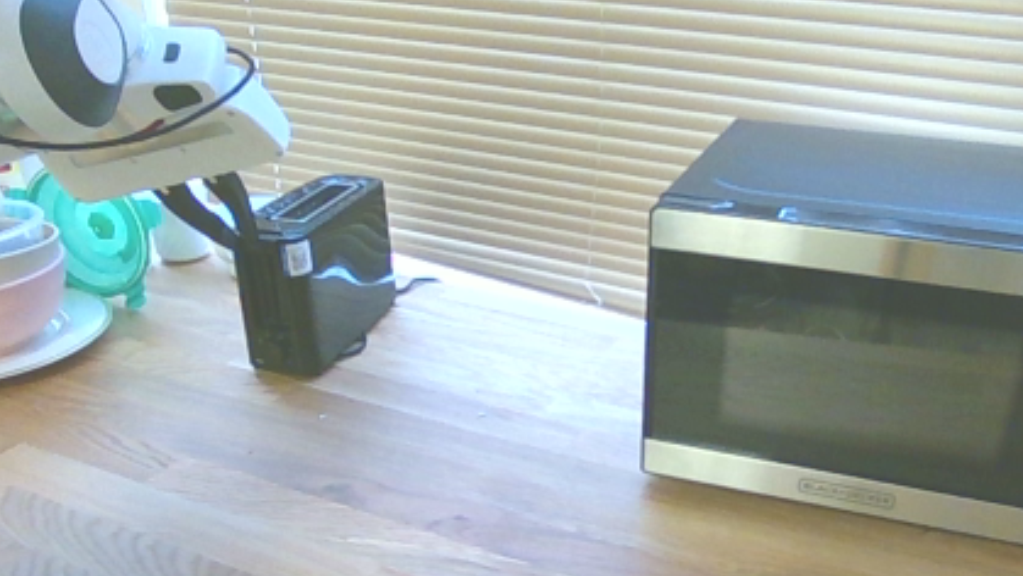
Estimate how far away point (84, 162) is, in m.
0.785
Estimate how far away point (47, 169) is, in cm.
78.5
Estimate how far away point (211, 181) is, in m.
0.819
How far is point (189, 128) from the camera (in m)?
0.763
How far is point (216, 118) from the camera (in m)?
0.757
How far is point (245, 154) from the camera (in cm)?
78.7
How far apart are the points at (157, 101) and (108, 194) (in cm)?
13.7
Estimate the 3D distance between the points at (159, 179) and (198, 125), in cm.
7.1
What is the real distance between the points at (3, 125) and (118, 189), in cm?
21.0
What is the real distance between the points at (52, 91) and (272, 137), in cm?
19.6
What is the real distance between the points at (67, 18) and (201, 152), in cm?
19.2
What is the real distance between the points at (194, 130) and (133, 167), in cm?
6.8
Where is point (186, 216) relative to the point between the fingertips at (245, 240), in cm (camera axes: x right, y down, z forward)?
-3.4, -1.3, -4.9
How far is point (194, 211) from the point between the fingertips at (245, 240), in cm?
6.1
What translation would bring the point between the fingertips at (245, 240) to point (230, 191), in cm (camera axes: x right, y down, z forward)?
1.3, -2.9, -6.9
